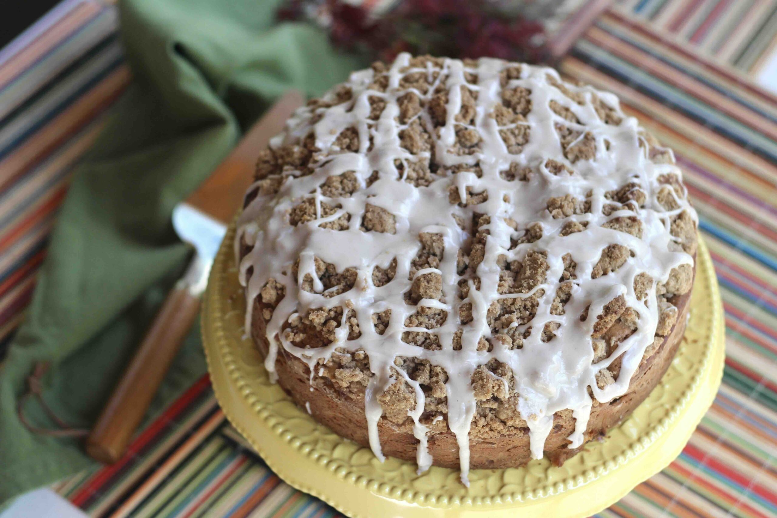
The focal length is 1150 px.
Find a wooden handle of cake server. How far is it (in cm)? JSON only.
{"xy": [142, 377], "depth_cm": 62.2}
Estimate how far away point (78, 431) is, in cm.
62.0
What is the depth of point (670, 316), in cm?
48.8
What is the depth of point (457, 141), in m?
0.526
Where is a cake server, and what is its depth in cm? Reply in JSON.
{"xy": [189, 289], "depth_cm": 64.4}
